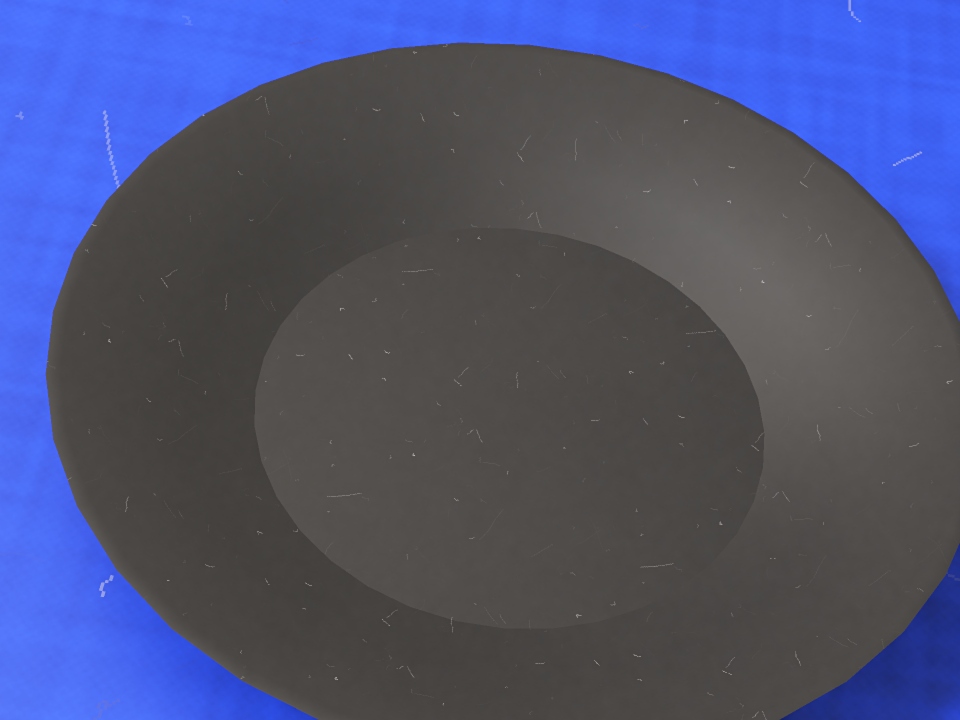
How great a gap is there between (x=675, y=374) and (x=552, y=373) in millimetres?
28

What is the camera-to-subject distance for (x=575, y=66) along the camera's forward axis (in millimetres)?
483

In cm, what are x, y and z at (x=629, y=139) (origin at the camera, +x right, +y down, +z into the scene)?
(3.6, -5.3, 47.9)

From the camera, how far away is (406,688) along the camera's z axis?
37.5 cm

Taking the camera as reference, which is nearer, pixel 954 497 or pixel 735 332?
pixel 954 497

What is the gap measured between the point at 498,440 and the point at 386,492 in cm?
2.8

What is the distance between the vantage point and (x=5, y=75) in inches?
19.61

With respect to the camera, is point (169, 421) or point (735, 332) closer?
point (169, 421)

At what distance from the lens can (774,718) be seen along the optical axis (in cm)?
36.8

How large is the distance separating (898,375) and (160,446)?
16.0 cm

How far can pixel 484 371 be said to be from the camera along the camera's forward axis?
1.456 feet

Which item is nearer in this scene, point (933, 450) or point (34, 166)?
point (933, 450)

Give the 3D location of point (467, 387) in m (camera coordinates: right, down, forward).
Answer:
(-0.003, 0.006, 0.440)

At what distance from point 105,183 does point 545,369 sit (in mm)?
117

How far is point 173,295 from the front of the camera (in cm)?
43.7

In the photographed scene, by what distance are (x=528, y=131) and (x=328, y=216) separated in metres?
0.054

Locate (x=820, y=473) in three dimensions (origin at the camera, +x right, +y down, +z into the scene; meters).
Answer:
(0.073, 0.024, 0.427)

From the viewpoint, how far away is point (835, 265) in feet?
1.496

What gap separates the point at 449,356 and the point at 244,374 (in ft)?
0.151

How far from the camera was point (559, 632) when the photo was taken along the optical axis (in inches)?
15.76

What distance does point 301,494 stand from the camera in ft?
1.370
